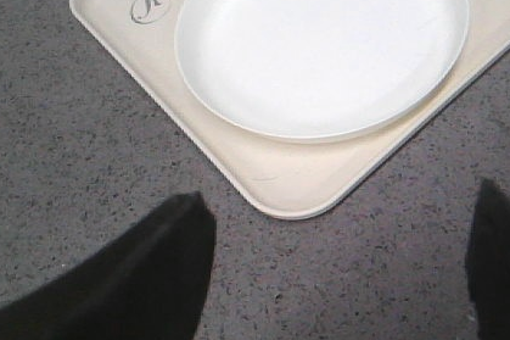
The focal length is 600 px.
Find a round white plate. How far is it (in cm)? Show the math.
Location: (330, 23)
Edge pixels: (177, 29), (466, 29)
Apparent size = 466 - 177 = 289 px
Real size: about 18.1 cm
Depth = focal length * real size / apparent size = 600 * 18.1 / 289 = 37.6 cm
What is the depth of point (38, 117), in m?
0.381
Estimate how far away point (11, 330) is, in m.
0.070
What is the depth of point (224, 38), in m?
0.391
